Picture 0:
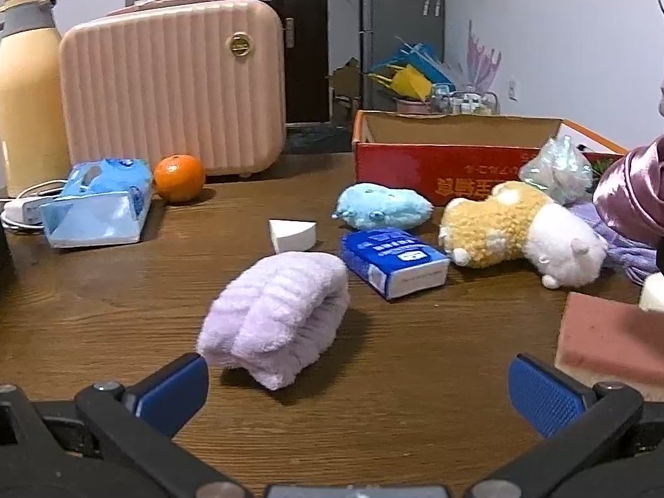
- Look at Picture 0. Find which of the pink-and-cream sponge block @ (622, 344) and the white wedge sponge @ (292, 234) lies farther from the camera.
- the white wedge sponge
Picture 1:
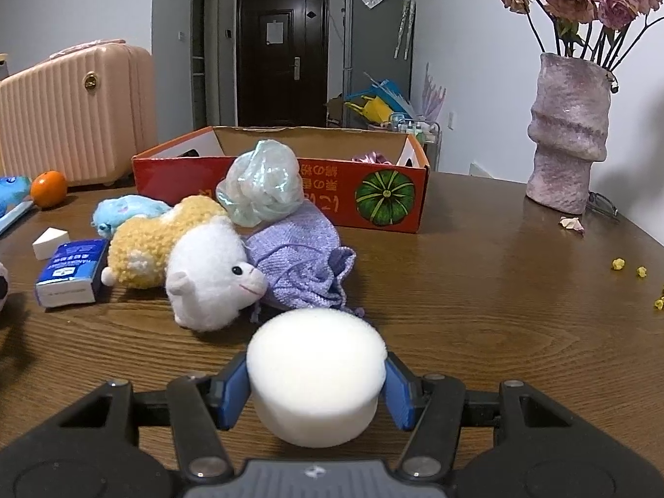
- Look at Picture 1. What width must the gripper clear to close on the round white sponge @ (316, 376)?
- about 1.8in
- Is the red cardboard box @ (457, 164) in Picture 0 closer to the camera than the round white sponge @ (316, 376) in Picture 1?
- no
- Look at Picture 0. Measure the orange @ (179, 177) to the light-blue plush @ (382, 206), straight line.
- about 9.8in
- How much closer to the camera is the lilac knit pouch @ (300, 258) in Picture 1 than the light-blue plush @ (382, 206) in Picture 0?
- 7.8in
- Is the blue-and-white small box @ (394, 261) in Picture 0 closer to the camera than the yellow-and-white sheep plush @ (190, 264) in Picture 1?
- no
